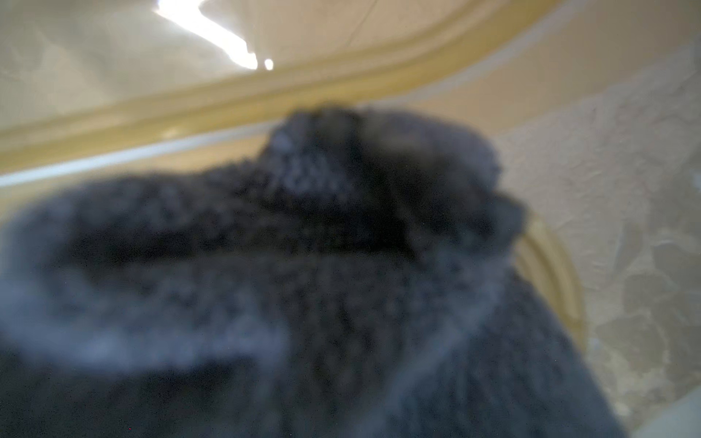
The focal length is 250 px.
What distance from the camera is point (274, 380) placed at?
0.046 m

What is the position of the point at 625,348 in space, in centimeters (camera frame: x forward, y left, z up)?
(10.5, -11.9, -5.2)

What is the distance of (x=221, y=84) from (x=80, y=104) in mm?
61

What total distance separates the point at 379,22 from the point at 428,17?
0.017m

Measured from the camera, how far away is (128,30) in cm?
9.6

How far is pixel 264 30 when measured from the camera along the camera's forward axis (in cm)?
9.2

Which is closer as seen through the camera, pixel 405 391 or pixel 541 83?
pixel 405 391

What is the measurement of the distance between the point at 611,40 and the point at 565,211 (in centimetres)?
5.7

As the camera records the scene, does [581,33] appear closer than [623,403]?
Yes

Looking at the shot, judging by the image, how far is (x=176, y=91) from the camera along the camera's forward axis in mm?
98

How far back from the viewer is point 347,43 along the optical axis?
9.1 cm

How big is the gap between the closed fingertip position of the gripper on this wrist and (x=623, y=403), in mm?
124

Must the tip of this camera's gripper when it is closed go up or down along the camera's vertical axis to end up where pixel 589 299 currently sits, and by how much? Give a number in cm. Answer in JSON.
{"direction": "up", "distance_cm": 1.8}

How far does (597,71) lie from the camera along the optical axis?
0.089m

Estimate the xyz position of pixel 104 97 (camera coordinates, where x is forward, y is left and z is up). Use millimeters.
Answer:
(100, 99, 46)

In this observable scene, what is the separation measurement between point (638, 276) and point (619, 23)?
9.0 cm

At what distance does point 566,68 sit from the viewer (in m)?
0.089

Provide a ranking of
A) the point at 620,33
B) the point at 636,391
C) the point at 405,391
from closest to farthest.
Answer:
the point at 405,391
the point at 620,33
the point at 636,391

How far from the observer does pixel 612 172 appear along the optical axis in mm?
94

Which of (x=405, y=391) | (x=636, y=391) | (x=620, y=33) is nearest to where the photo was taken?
(x=405, y=391)

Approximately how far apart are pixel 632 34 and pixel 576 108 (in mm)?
27

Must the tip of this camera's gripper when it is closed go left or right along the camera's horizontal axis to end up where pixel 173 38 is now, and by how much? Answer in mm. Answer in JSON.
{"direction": "left", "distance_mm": 67}

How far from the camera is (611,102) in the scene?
0.090m

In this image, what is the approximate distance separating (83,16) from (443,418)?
17.0 cm

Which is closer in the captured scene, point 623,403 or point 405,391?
point 405,391

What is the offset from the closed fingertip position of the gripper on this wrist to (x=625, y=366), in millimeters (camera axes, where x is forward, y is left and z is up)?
(11, -120, -10)

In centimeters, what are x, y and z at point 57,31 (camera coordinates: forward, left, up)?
(9.7, 11.5, 6.8)
